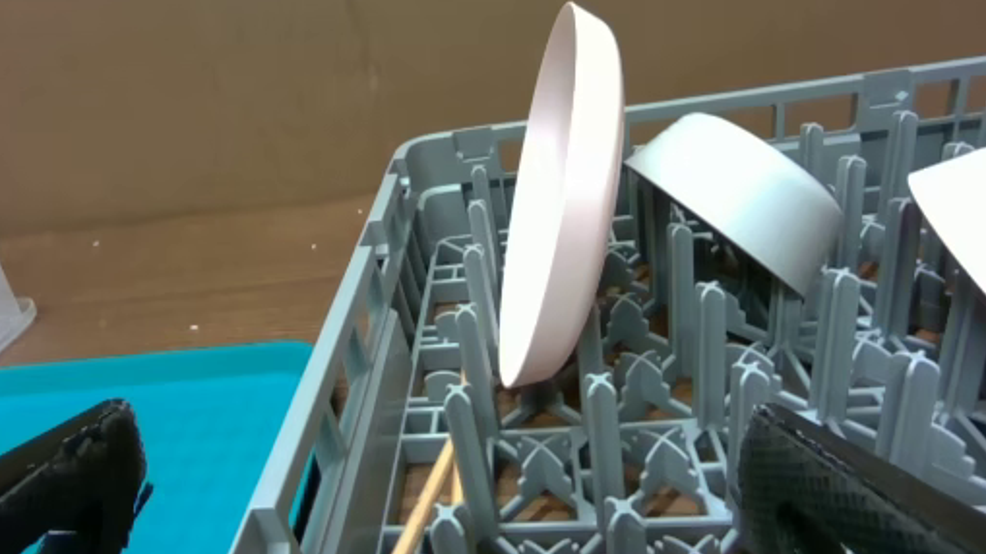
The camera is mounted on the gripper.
Determine the left-right offset of the teal tray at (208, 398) from the fingertips. No need to be exact. Use a full sentence.
The left-right offset of the teal tray with respect to the end effector is 15 cm left.

Would moving the gripper 40 cm in its pointing direction leave it still before the teal tray?
No.

